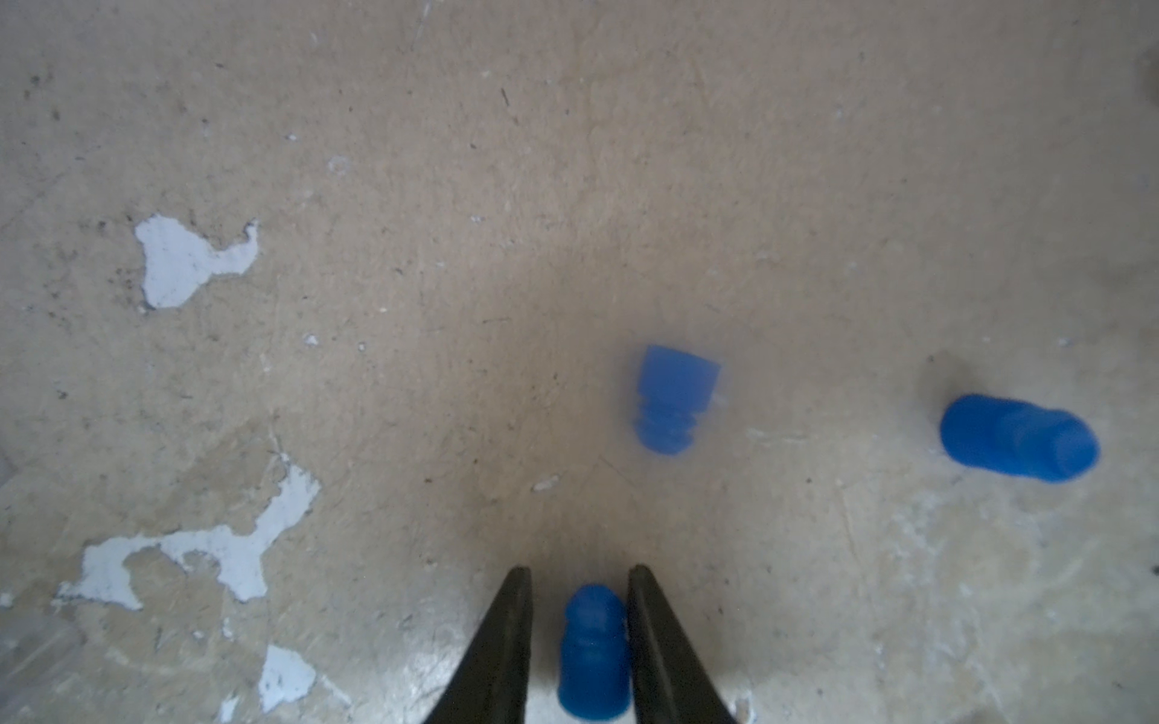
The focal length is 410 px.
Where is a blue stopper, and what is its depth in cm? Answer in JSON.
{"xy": [1004, 435], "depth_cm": 8.4}
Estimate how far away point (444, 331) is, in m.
0.098
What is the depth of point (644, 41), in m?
0.096
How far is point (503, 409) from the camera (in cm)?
9.8
